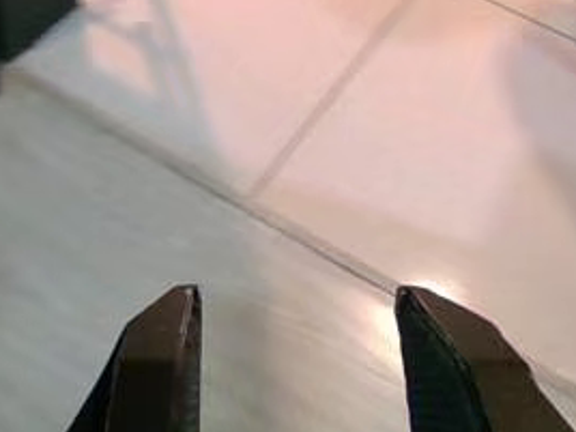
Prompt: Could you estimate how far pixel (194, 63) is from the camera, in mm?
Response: 1095mm

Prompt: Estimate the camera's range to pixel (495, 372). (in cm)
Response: 8.7cm

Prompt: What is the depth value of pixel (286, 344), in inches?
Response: 35.3in

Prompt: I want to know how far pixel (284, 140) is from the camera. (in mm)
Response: 1044mm

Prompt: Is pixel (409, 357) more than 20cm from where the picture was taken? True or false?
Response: false

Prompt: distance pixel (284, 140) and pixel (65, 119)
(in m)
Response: 0.262m

